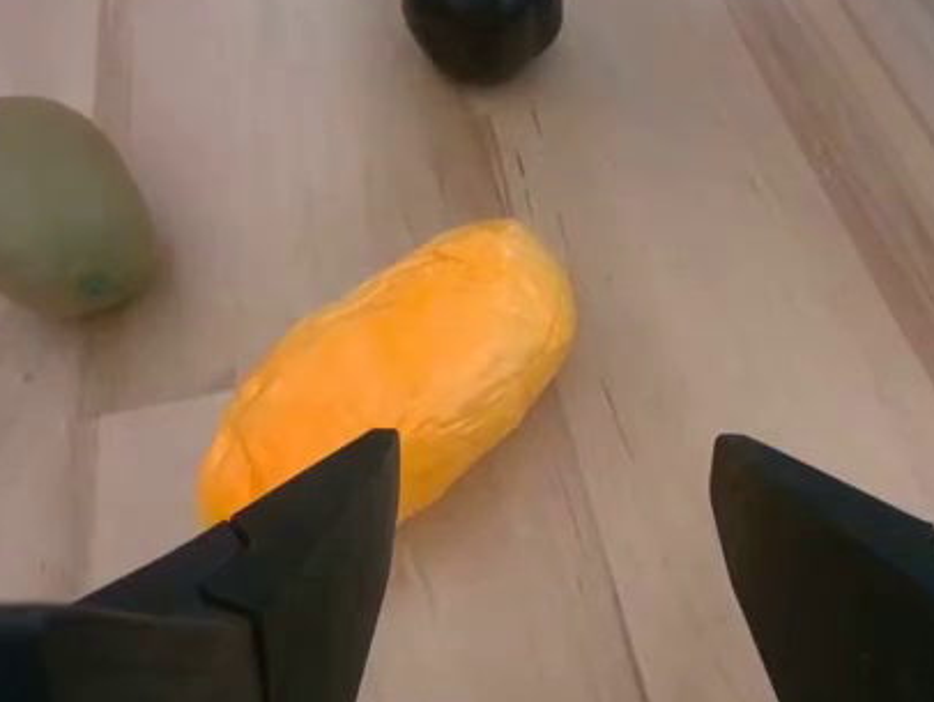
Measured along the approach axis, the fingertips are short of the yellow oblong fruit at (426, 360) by 0.063 meters.
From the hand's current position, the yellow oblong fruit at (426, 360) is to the left.
